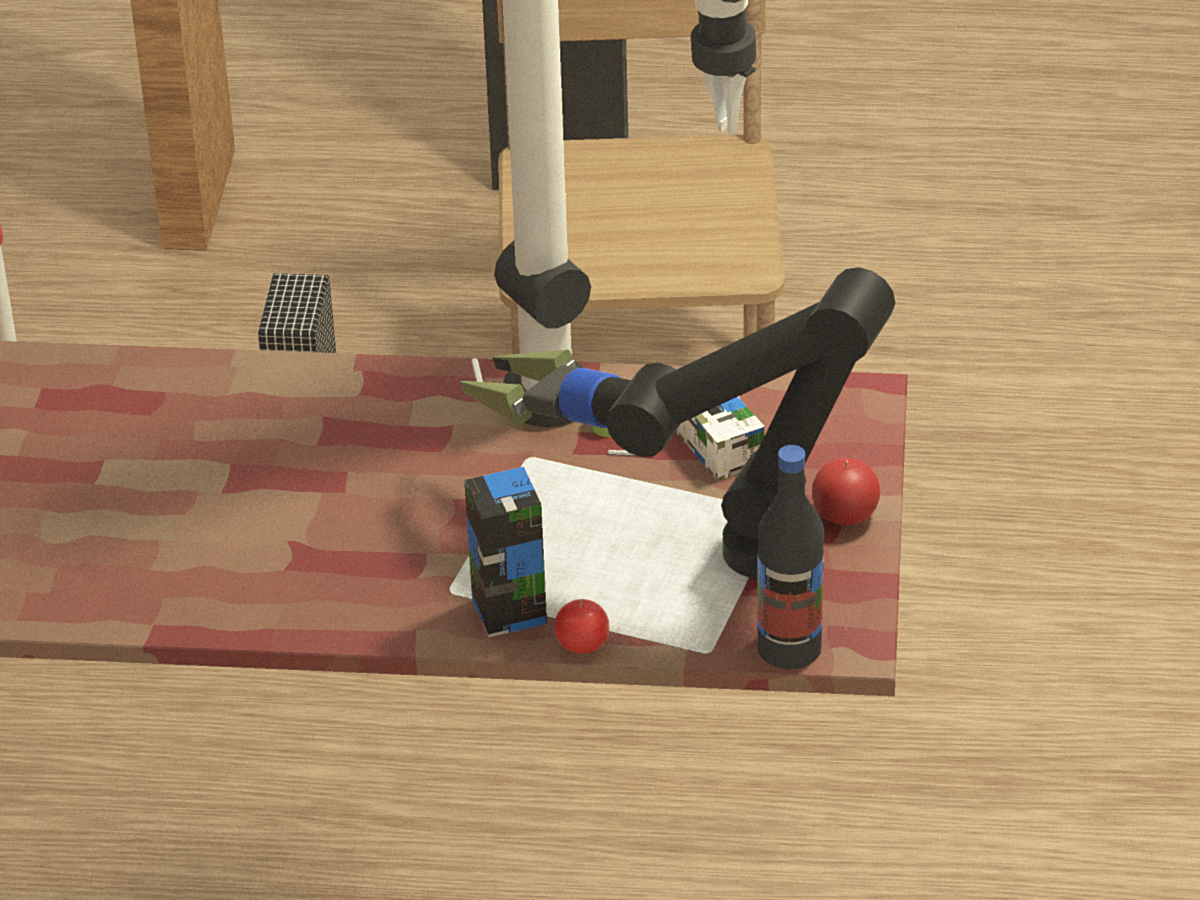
Depth estimate for the bottle at [790, 571], please. I need it in m. Reply in plain English. Answer: It's about 4.19 m away.
am i right that pixel [501, 597] is further from camera than pixel [979, 890]
Reply YES or NO. Answer: NO
what's the real distance pixel [501, 597] to the bottle at [790, 571]
I need it in m. Reply in plain English. Answer: Looks like 0.36 m.
Could you estimate how far the box at [506, 551] is from the camera? I need it in m. Reply in plain English. Answer: I'd estimate 4.26 m.
the camera and pixel [513, 595] less than 3 m apart? Reply YES or NO. Answer: NO
Is pixel [605, 619] less than 6 m out from the lens? Reply YES or NO. Answer: YES
What's the length of the vector from pixel [979, 890] to the box at [506, 551]? I need it in m. Reply in plain English. Answer: Roughly 1.29 m in a straight line.
